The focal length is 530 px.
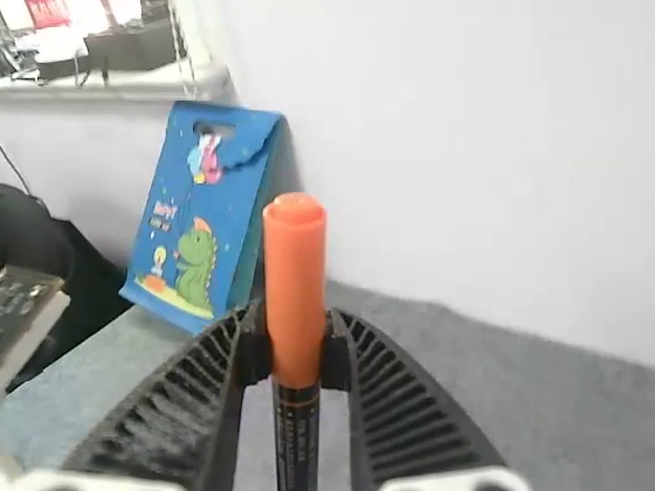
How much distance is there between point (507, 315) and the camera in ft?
1.774

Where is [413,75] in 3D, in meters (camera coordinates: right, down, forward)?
(0.078, -0.154, 0.472)

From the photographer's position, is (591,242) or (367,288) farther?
(367,288)

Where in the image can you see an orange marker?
(296, 267)

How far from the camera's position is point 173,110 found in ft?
2.295

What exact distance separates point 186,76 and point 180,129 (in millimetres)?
78

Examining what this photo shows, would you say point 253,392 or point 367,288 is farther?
point 367,288

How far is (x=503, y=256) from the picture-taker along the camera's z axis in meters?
0.509

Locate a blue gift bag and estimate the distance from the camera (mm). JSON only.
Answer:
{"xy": [208, 232], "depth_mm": 627}

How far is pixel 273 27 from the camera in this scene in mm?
540

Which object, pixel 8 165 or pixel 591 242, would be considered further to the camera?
pixel 8 165

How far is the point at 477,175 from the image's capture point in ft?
1.585

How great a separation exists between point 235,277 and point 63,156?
24.72 inches

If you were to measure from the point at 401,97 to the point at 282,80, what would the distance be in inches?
5.75

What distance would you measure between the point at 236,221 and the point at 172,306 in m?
0.145

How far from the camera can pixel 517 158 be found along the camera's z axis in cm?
45.1

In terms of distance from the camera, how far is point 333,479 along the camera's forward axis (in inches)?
17.10

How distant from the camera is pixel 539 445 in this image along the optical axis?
1.395ft

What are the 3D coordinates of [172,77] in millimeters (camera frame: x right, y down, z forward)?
(-196, -212, 666)
